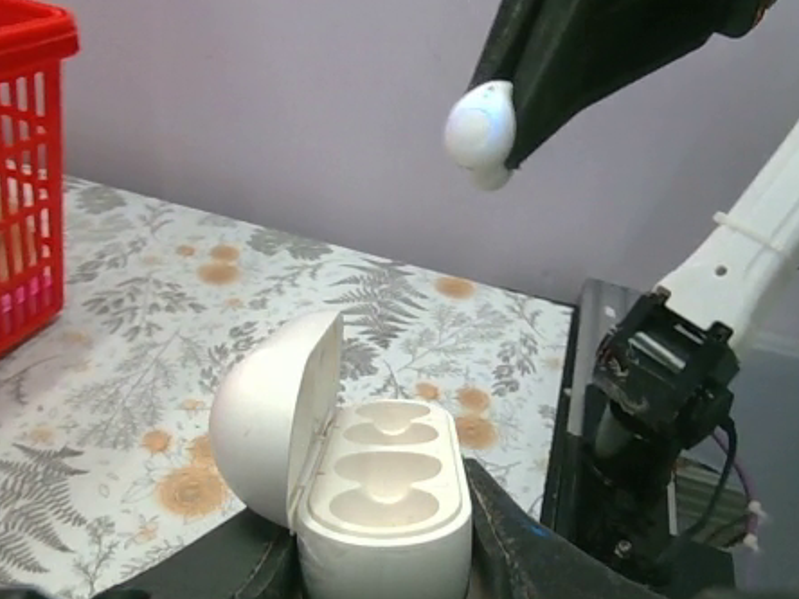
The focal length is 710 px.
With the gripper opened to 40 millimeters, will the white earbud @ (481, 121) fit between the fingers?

yes

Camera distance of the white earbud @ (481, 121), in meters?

around 0.16 meters

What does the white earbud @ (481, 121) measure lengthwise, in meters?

around 0.02 meters

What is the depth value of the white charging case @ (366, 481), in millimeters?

around 103 millimeters

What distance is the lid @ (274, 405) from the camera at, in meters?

around 0.10 meters

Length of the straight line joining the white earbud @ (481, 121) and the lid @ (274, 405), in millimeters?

around 94 millimeters

